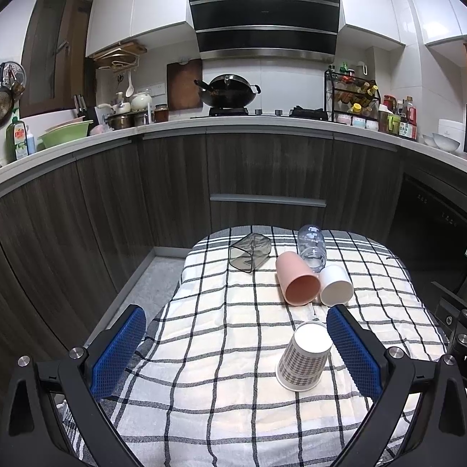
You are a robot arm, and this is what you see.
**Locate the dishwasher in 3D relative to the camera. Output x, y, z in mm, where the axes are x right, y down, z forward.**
(811, -59, 711)

